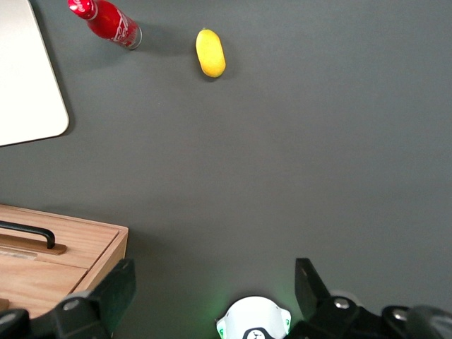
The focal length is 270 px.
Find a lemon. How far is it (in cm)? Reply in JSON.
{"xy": [210, 51], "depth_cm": 48.6}
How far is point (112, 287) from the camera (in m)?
0.116
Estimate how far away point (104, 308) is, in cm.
10.9
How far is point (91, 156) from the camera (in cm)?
56.2
